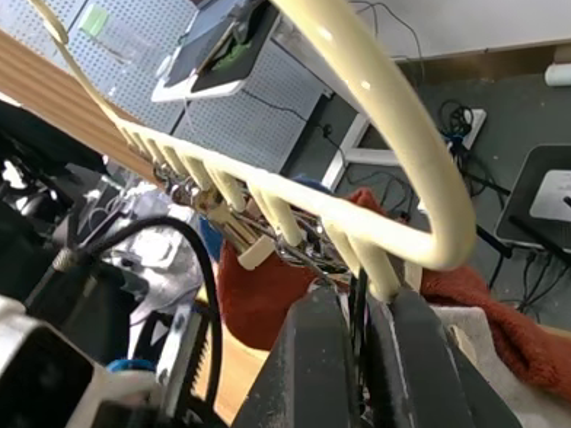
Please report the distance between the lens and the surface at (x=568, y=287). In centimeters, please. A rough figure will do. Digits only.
106

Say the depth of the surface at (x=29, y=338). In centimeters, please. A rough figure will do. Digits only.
18

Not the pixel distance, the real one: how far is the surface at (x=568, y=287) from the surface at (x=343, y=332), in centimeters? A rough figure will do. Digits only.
113

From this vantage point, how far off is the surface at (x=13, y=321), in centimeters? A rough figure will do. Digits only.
18

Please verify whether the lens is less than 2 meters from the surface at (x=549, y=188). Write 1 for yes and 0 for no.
1

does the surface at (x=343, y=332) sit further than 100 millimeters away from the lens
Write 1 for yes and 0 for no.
0

